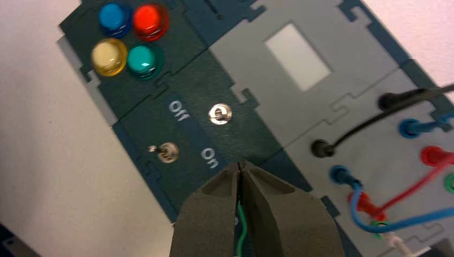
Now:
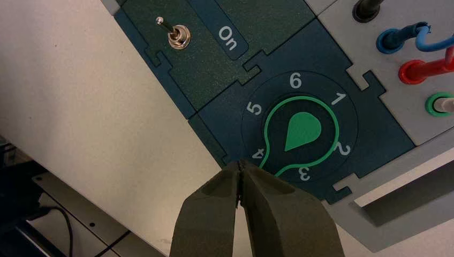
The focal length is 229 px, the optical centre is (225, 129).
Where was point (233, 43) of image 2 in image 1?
[215, 162]
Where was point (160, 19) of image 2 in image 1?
[154, 147]
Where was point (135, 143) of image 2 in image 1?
[120, 220]
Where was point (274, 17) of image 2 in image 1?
[249, 146]
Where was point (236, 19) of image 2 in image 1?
[218, 143]
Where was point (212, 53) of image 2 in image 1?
[196, 169]
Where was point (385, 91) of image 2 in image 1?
[338, 213]
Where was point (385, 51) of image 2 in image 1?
[336, 182]
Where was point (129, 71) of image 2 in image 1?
[119, 151]
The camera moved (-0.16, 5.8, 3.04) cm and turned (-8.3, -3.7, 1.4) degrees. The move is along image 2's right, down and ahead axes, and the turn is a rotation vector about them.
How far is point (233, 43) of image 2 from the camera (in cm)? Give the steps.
Same point in image 1: (215, 162)
Lens distortion: small
Without the rotation = (215, 162) rotated by (8.3, 3.7, -1.4) degrees = (230, 129)
Shift in y = 129 - 43 = 86 px
Pixels from centre = 129 - 129 = 0 px
Depth = (focal length * move down - pixels from centre * move ahead) / shift = (229 * 5.8 - 0 * 3.04) / 86 = (1328.2 - 0) / 86 = 1328.2 / 86 = 15.4 cm
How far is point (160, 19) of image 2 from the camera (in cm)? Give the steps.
Same point in image 1: (154, 147)
Lens distortion: small
Without the rotation = (154, 147) rotated by (8.3, 3.7, -1.4) degrees = (170, 115)
Shift in y = 115 - 19 = 96 px
Pixels from centre = 115 - 129 = -14 px
Depth = (focal length * move down - pixels from centre * move ahead) / shift = (229 * 5.8 - (-14) * 3.04) / 96 = (1328.2 - (-42.56)) / 96 = 1370.76 / 96 = 14.3 cm
